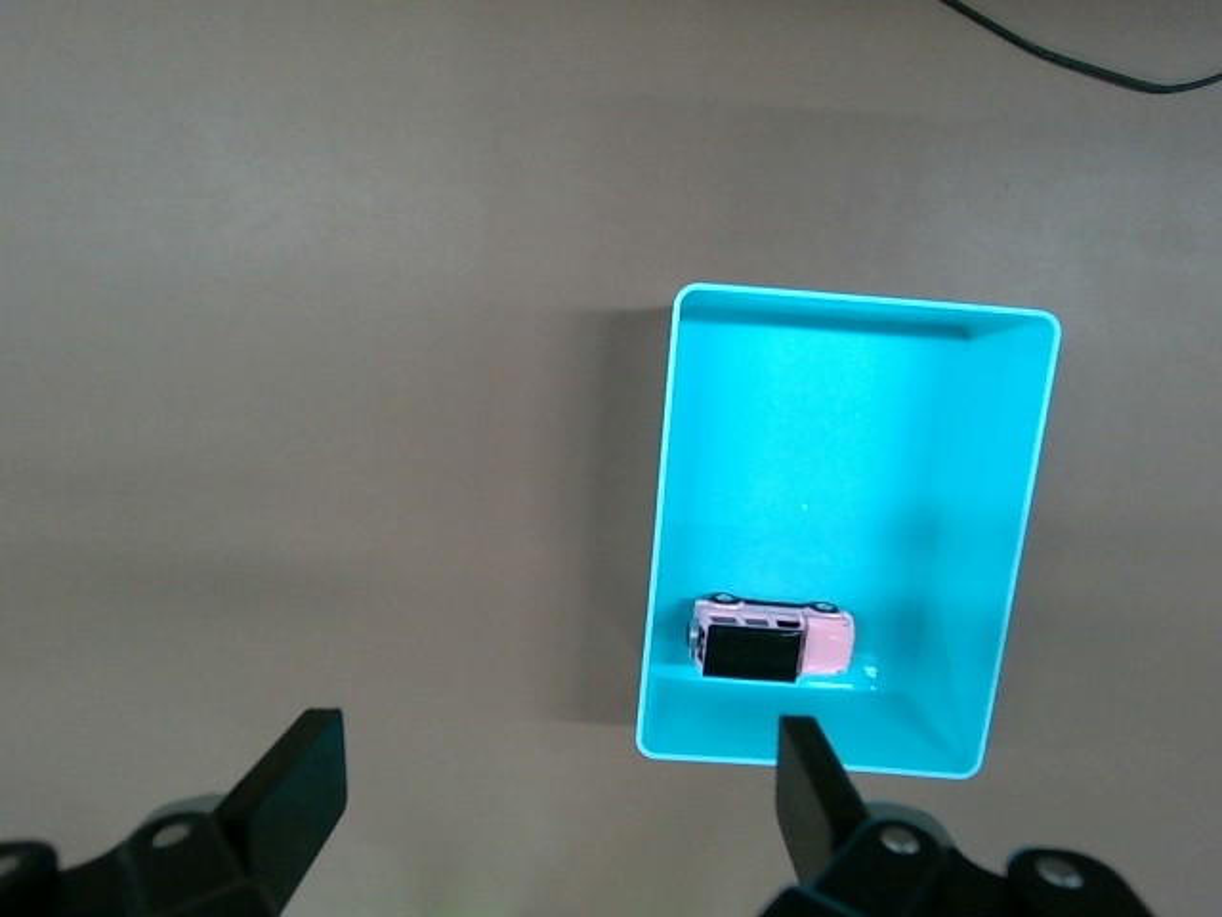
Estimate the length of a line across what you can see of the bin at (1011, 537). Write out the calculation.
Real size: about 25.5 cm
Opposite edges: (656, 517), (1023, 550)
Size in the image = sqrt((1023 - 656)^2 + (550 - 517)^2) = 368 px
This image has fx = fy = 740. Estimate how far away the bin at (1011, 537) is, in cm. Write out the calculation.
Distance from the camera = focal length * real size / size in the image = 740 * 25.5 / 368 = 51.3 cm
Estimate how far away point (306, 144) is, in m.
0.534
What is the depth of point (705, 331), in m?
0.553
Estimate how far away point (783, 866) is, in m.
0.625
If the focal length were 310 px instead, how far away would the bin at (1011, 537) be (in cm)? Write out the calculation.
Distance from the camera = focal length * real size / size in the image = 310 * 25.5 / 368 = 21.5 cm
